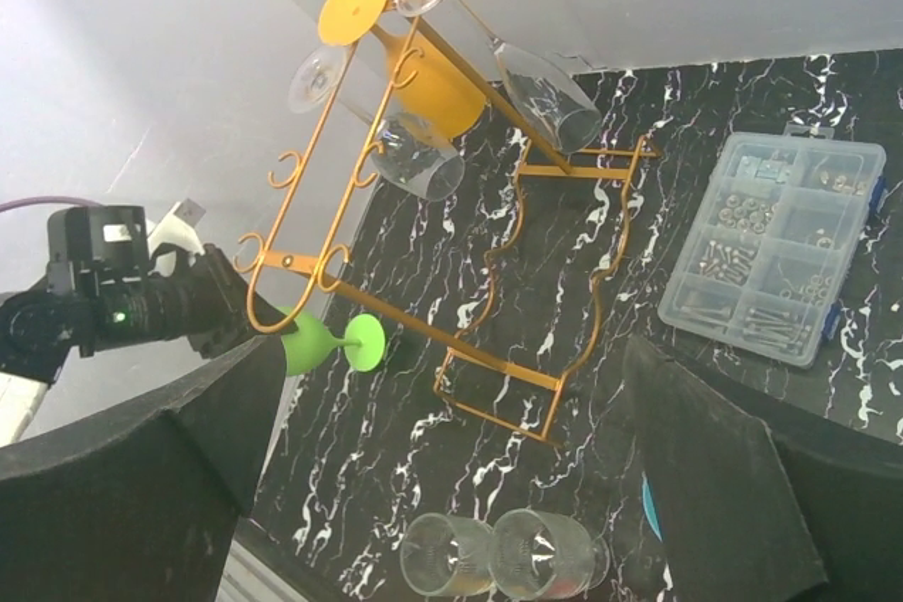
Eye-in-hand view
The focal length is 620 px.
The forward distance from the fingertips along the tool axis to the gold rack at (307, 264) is twenty centimetres.
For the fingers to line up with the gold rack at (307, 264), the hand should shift ten centimetres to the left.
